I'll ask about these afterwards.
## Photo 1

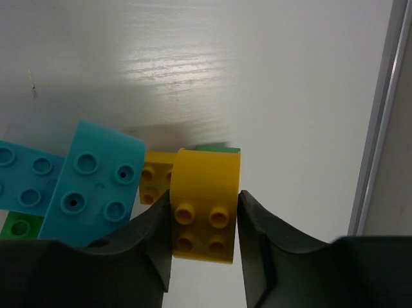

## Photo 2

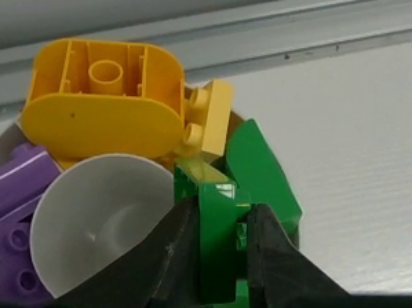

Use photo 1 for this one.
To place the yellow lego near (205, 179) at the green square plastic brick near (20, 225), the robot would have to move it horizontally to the left in the image.
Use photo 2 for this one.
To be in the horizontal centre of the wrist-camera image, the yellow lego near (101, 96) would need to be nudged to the right.
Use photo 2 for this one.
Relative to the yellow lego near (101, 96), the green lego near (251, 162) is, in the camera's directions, 0.054 m to the right, 0.024 m down and 0.018 m forward.
